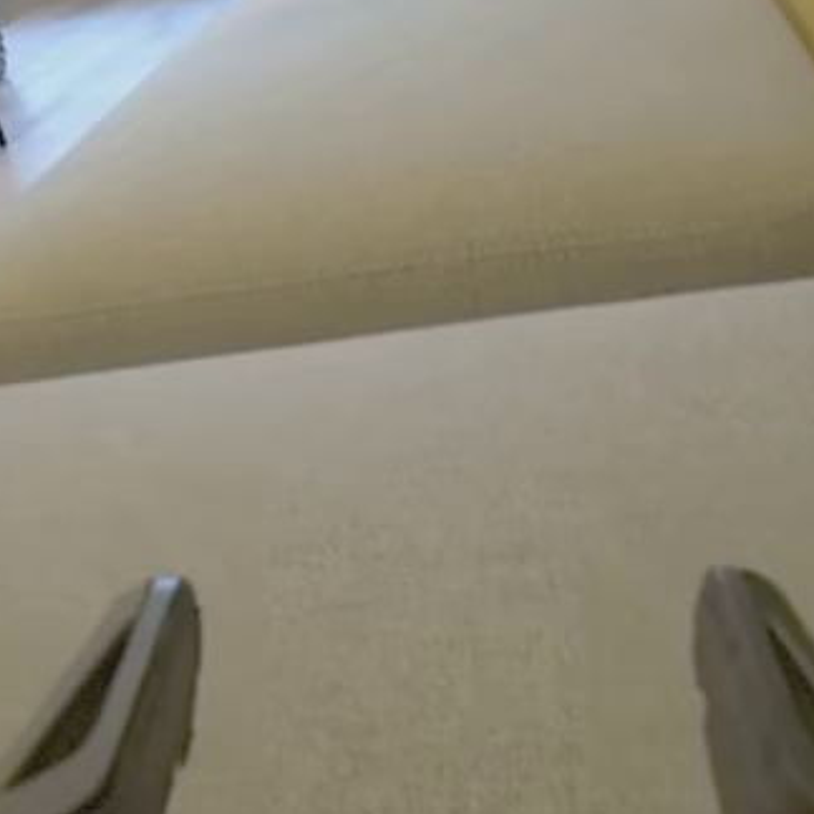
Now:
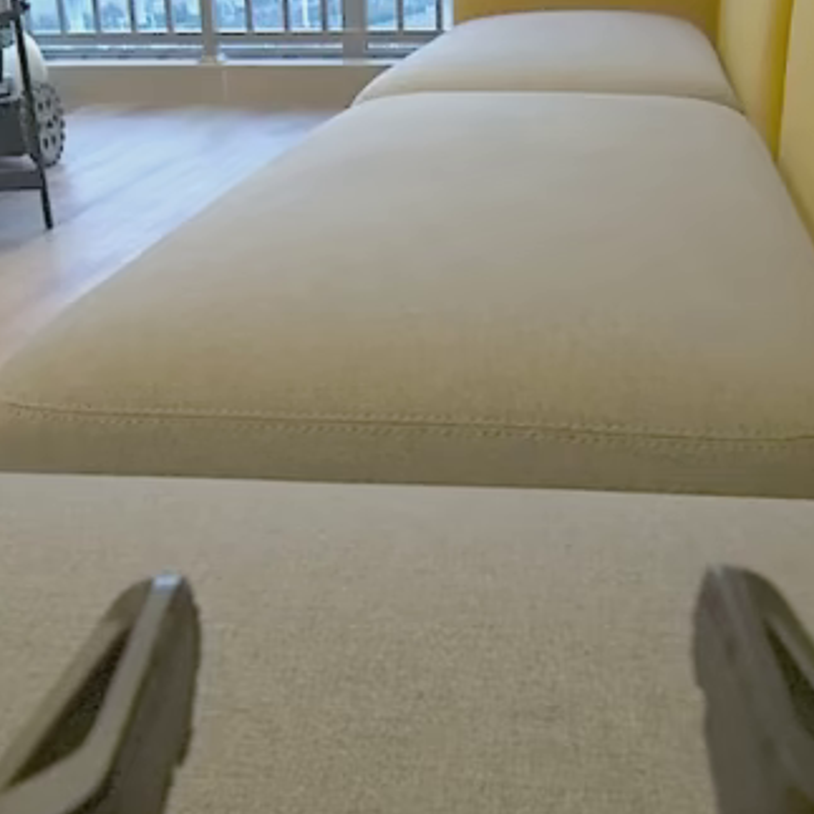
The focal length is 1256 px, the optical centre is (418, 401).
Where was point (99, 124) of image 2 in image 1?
[40, 31]
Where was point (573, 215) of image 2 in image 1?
[520, 25]
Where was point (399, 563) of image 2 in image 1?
[351, 416]
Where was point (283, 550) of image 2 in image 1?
[227, 423]
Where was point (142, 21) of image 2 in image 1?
out of view
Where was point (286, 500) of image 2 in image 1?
[228, 370]
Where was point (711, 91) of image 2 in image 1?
out of view
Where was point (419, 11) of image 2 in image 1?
out of view
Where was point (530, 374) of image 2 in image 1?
[490, 197]
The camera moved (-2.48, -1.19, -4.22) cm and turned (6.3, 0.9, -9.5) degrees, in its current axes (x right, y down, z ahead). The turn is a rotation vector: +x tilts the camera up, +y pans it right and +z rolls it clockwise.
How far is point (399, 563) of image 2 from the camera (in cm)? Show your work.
In image 1: (351, 416)
Lens distortion: small
Corrected for the turn = (351, 416) rotated by (-6.3, -0.9, 9.5) degrees = (318, 541)
Parallax in x = 318 − 399 = -81 px
Pixels from centre = 318 − 418 = -100 px
Depth = (focal length × move right − pixels from centre × move ahead) ÷ parallax = (1256 × (-2.48) − (-100) × (-4.22)) ÷ (-81) = (-3114.88 − 422) ÷ (-81) = -3536.88 ÷ (-81) = 43.7 cm
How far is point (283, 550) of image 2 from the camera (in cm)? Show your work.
In image 1: (227, 423)
Lens distortion: small
Corrected for the turn = (227, 423) rotated by (-6.3, -0.9, 9.5) degrees = (193, 528)
Parallax in x = 193 − 283 = -90 px
Pixels from centre = 193 − 418 = -225 px
Depth = (focal length × move right − pixels from centre × move ahead) ÷ parallax = (1256 × (-2.48) − (-225) × (-4.22)) ÷ (-90) = (-3114.88 − 949.5) ÷ (-90) = -4064.38 ÷ (-90) = 45.2 cm
